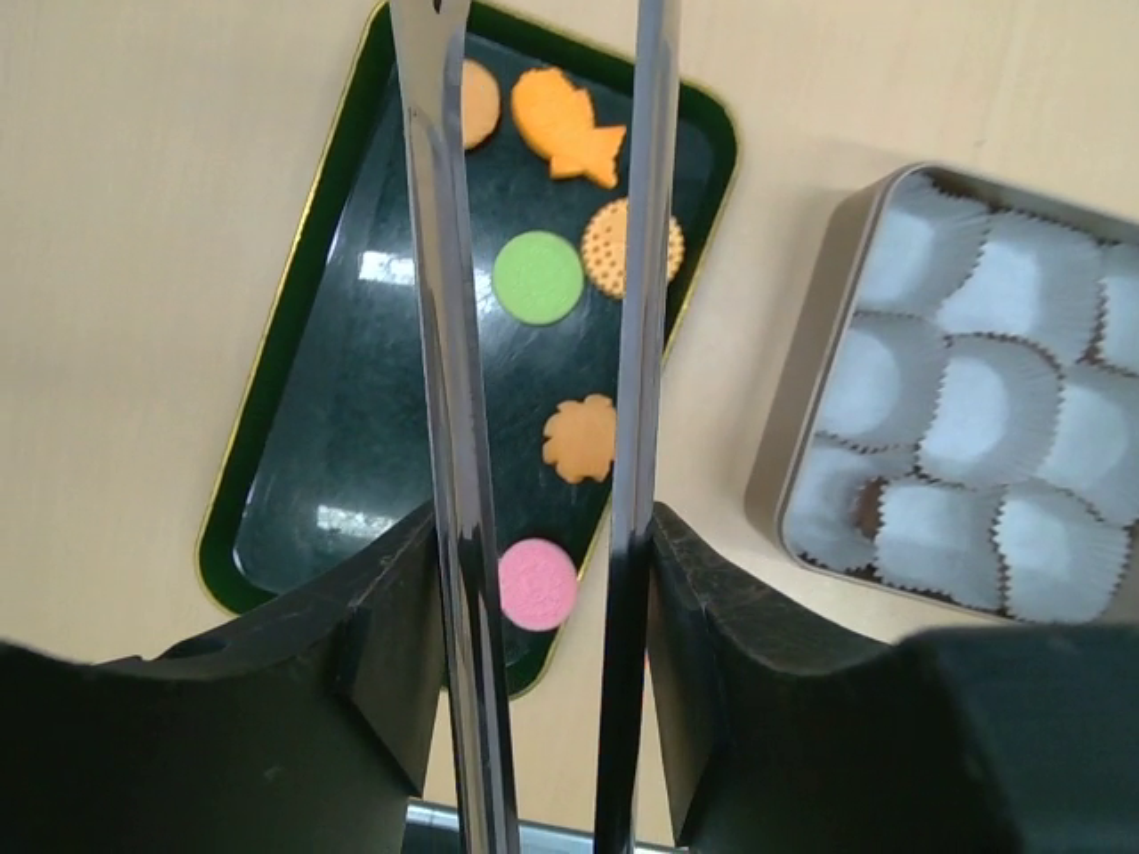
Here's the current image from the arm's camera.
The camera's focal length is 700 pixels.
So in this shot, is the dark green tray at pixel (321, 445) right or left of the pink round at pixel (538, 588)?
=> left
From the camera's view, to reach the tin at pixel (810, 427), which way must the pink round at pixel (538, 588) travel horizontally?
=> right
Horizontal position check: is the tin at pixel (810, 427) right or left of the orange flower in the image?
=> right
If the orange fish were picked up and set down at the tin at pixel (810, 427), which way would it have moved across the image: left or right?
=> right
